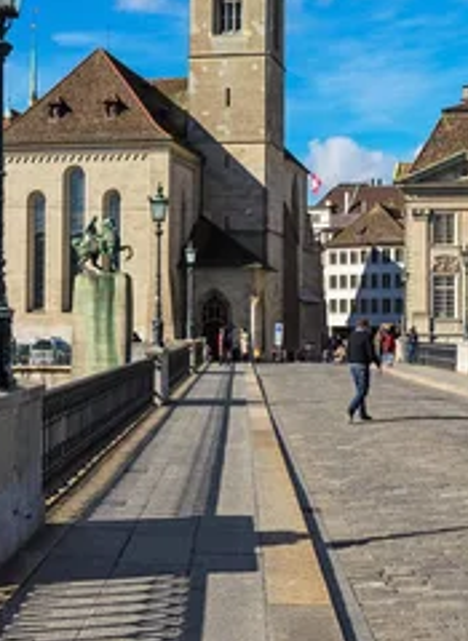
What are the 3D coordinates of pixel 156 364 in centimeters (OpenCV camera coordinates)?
(-171, 95, 2887)

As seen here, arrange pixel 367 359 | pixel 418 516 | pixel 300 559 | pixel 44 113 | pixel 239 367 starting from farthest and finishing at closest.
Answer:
pixel 44 113
pixel 239 367
pixel 367 359
pixel 418 516
pixel 300 559

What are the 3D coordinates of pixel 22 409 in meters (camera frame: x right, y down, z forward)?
(-1.57, 0.65, 9.75)

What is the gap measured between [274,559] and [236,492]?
4058mm

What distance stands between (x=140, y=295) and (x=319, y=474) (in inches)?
2221

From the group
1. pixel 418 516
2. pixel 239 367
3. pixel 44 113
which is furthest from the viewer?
pixel 44 113

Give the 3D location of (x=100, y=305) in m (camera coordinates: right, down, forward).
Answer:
(-2.75, -0.32, 26.80)

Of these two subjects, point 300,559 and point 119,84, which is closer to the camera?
point 300,559

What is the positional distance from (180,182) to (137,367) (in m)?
48.1

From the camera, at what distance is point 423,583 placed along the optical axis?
8821 mm

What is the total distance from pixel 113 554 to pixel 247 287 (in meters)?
63.3

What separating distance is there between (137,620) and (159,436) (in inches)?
507

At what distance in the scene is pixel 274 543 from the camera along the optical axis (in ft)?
32.8

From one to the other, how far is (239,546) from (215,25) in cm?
7117

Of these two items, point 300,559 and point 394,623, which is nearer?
point 394,623

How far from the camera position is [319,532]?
11248mm

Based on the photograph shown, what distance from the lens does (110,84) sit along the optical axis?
243ft

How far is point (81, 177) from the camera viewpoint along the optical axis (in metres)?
71.3

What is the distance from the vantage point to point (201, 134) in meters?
78.2

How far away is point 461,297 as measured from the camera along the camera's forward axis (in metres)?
74.0

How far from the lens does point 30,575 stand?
8.87 meters

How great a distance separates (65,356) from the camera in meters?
56.0
